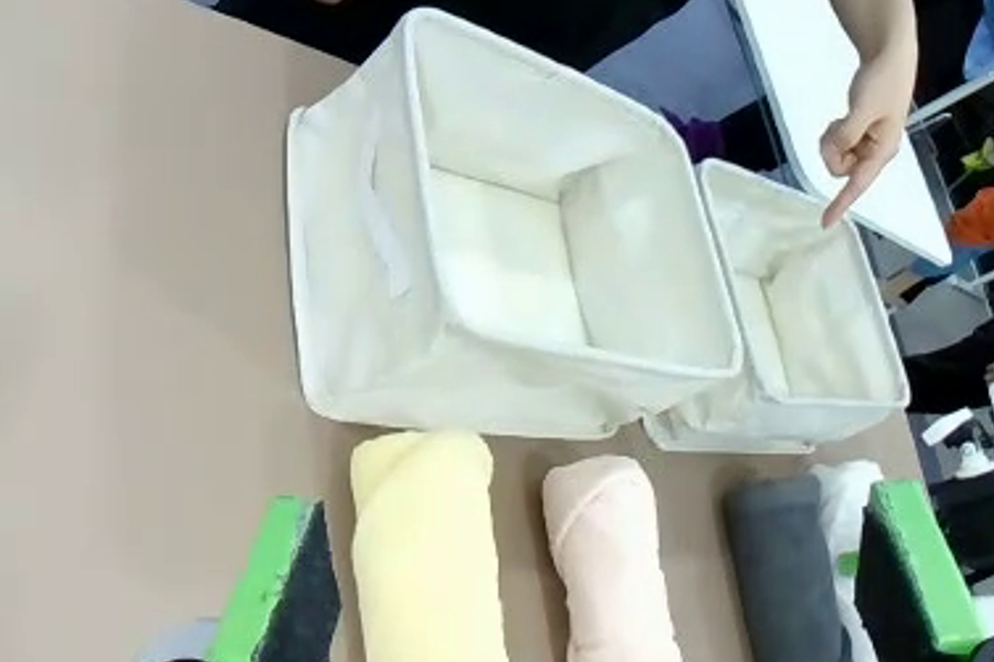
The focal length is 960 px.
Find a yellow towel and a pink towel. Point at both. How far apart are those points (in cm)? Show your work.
Yellow towel: pixel (423, 555), depth ≈ 48.9 cm
Pink towel: pixel (599, 502), depth ≈ 60.2 cm
Gap in the image plane ≈ 9.6 cm
Depth gap = 60.2 - 48.9 = 11.3 cm
Total distance = √(gap in the image plane² + depth gap²) = √(9.6² + 11.3²) = 14.8 cm
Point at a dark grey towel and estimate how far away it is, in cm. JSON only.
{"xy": [800, 642], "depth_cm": 70.8}
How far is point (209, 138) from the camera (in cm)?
56.8
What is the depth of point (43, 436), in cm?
41.2
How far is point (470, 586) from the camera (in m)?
0.491
